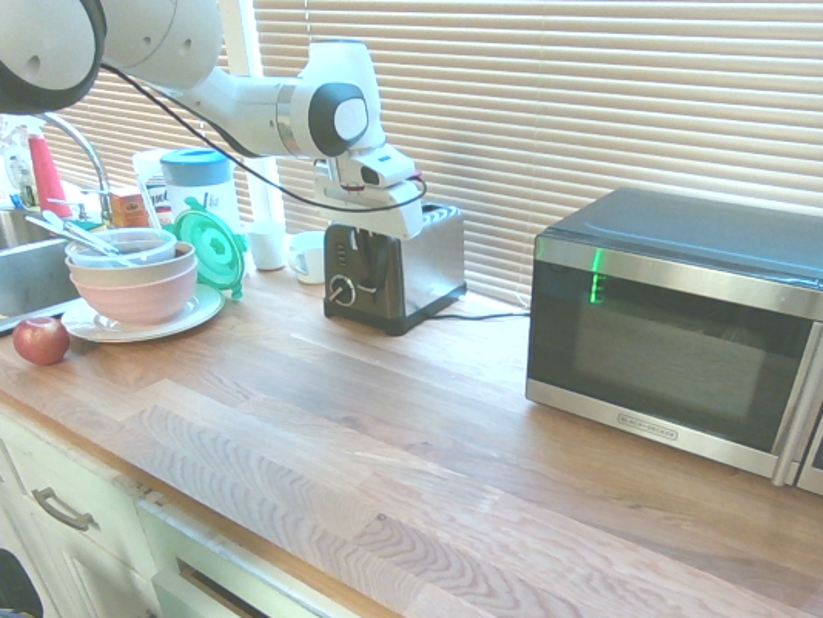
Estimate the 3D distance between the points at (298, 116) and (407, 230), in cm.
20.4
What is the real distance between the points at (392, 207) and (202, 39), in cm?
34.5
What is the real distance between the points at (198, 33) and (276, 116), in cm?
20.1
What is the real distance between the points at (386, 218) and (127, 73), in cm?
38.3
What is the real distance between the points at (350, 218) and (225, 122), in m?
0.227
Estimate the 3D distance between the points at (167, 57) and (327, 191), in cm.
41.4
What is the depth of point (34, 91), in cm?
37.8
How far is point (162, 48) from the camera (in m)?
0.505
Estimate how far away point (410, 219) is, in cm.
84.3
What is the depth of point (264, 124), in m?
0.732
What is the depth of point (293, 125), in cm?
71.6
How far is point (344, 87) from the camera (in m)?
0.728
